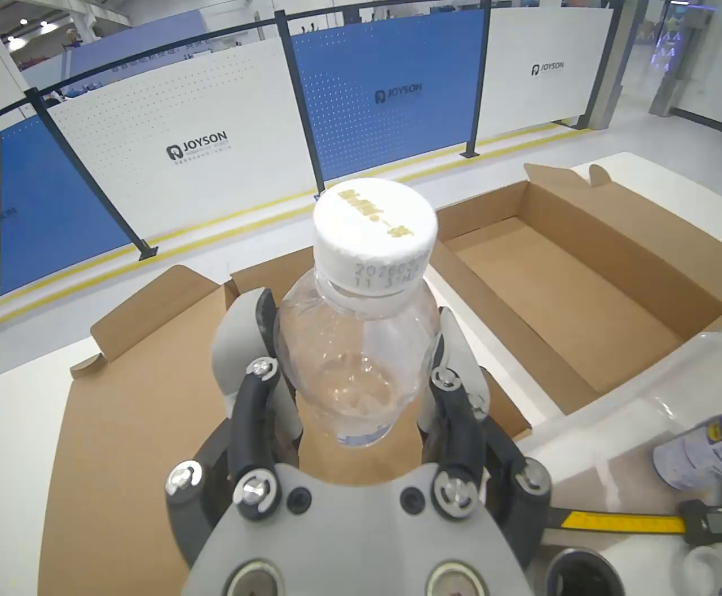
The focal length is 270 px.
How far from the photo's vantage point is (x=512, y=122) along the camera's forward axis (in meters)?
2.380

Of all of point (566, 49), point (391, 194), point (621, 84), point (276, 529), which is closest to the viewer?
point (276, 529)

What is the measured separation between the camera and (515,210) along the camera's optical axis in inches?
18.55

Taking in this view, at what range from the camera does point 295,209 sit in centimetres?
213.5

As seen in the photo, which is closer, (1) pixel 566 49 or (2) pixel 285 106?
(2) pixel 285 106

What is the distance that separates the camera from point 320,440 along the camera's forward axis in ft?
0.920

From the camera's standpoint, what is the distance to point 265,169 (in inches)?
78.09

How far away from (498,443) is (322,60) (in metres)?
2.286

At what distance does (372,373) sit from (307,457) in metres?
0.220

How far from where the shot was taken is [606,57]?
2097 mm

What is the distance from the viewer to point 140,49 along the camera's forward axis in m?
1.455

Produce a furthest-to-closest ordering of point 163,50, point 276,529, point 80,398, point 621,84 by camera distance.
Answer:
1. point 621,84
2. point 163,50
3. point 80,398
4. point 276,529

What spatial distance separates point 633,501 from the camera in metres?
0.211

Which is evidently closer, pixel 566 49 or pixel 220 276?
pixel 220 276

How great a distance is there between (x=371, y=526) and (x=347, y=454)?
9.35 inches

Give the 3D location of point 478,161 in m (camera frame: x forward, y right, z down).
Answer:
(2.282, 1.064, -1.279)

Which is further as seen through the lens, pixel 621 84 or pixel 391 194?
pixel 621 84

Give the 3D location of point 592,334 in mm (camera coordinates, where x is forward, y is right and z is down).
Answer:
(319, 291, 31)

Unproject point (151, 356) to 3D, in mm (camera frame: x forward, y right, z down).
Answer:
(336, -262, 60)

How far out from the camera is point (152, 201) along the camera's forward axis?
185.2 centimetres

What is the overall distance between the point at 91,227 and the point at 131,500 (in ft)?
7.960

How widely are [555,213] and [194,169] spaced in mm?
2166

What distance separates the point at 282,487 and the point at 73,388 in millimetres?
487
